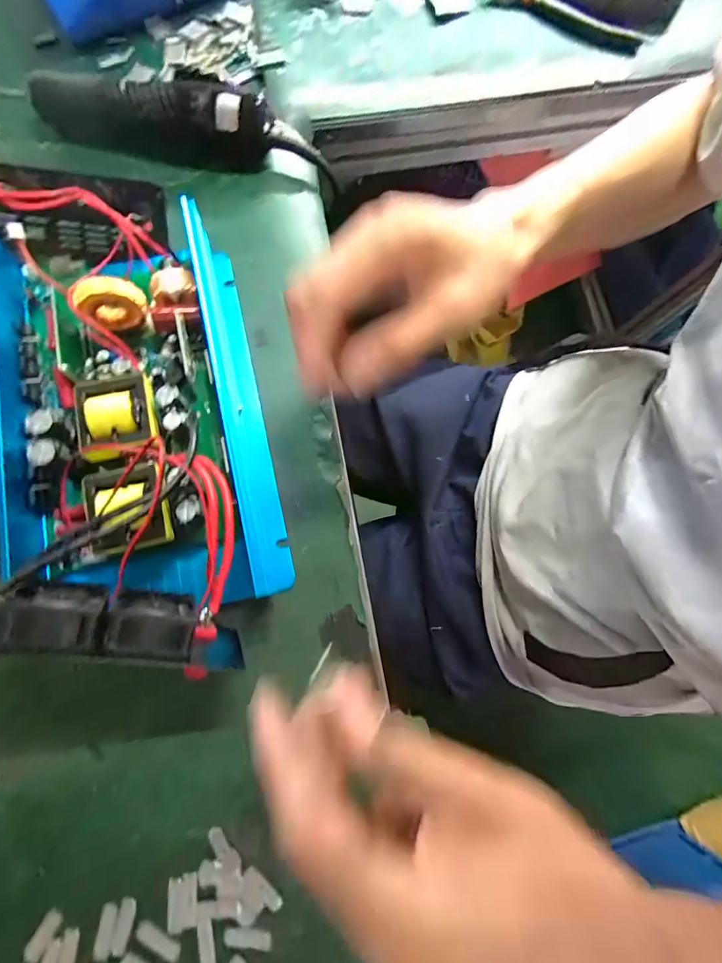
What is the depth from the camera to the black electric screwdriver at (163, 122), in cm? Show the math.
Edges: (30, 104), (266, 133)
Physical size parallel to the image plane ≈ 19.0 cm
Size in pixels = sqrt((266 - 30)^2 + (133 - 104)^2) = 238 px
Focal length ≈ 420 px
Distance = focal length * physical size / size in pixels = 420 * 19.0 / 238 = 33.5 cm
